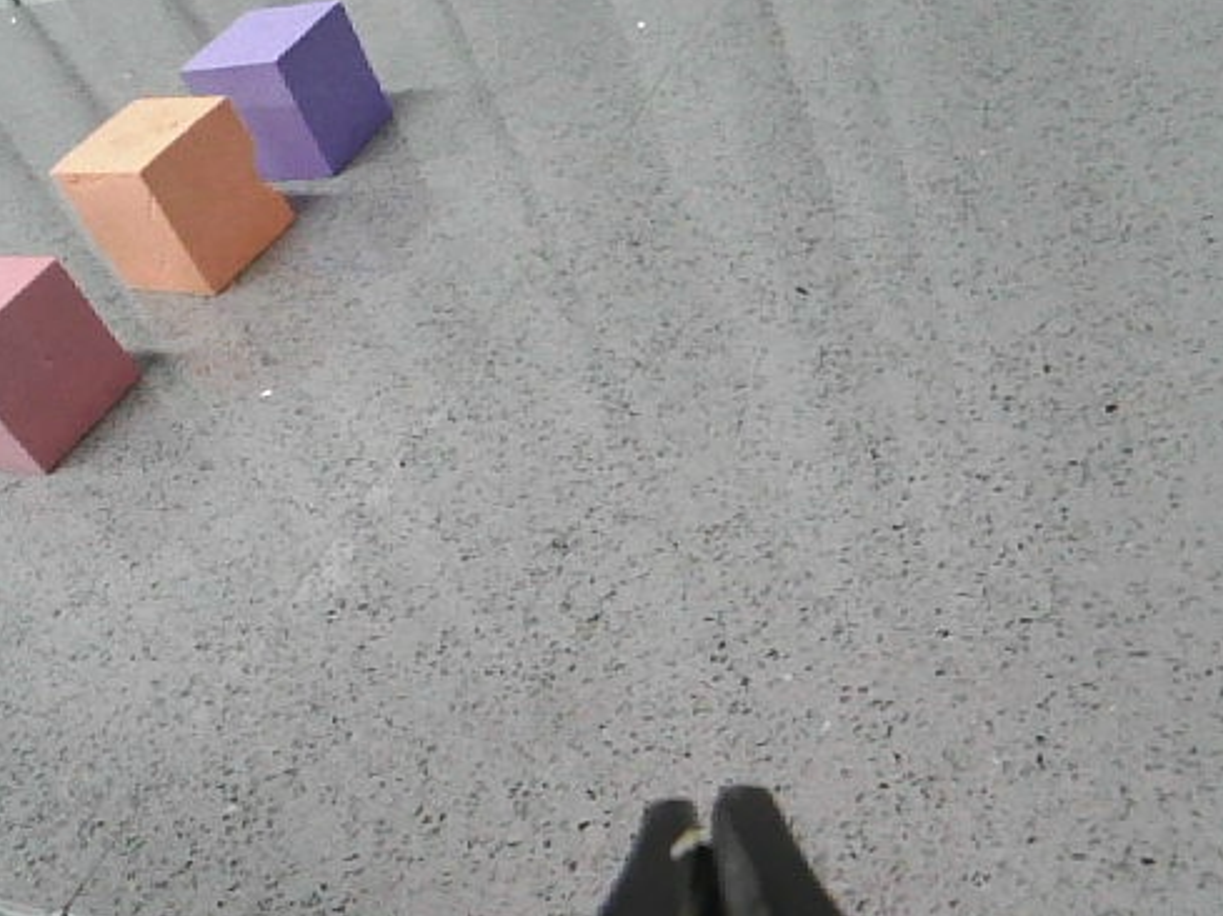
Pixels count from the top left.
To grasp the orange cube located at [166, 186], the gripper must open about 84 mm.
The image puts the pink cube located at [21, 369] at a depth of 466 mm.
